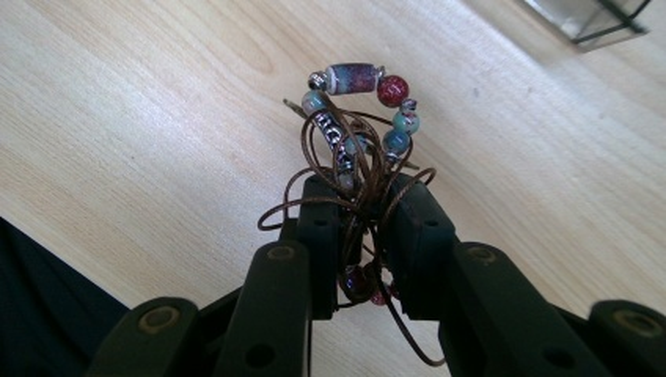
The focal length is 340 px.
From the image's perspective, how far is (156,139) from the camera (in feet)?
0.51

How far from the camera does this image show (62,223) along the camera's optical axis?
164 mm

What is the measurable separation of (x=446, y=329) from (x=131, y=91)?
158 millimetres

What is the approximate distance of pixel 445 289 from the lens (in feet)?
0.25

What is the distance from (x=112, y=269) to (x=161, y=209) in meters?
0.04

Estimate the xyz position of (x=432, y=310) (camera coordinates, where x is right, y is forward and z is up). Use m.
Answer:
(0.024, 0.081, -0.029)

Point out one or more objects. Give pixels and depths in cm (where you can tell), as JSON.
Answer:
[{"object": "beaded brown-cord bracelet", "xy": [362, 129]}, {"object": "wooden tabletop", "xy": [143, 118], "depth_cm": 15.4}]

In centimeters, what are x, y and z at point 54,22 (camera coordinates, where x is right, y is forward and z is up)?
(-12.2, 14.9, 7.3)

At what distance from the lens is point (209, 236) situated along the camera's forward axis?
0.531 ft

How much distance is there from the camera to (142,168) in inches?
6.22

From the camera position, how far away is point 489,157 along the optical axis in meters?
0.15

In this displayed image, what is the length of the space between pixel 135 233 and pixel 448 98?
6.20 inches

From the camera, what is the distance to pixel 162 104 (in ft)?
0.50

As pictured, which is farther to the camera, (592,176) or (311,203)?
(592,176)

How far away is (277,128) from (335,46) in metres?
0.04

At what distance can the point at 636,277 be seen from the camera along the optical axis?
158mm

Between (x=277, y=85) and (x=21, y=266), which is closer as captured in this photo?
(x=277, y=85)

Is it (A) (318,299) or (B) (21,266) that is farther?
(B) (21,266)
